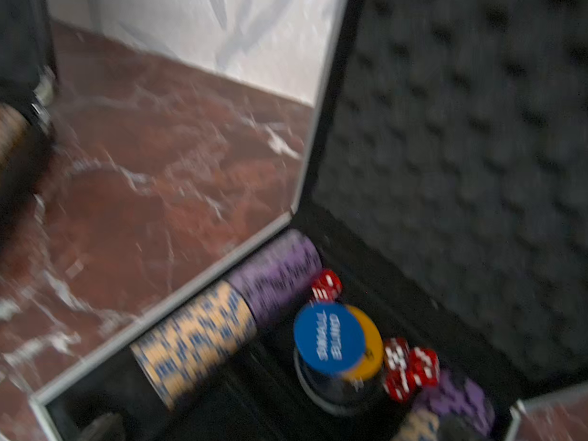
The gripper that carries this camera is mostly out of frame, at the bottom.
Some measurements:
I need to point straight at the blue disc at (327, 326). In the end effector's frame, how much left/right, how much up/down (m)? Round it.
0.03 right; 0.06 down

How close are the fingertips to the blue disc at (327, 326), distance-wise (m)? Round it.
0.13

